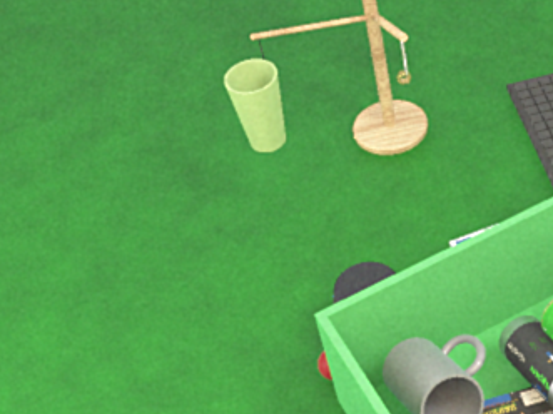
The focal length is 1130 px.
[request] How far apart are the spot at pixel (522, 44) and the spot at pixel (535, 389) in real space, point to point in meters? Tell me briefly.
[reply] roughly 0.72 m
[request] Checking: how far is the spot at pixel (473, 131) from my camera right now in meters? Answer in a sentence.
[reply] I'd say 1.65 m.
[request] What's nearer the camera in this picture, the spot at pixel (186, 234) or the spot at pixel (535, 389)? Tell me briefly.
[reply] The spot at pixel (535, 389).
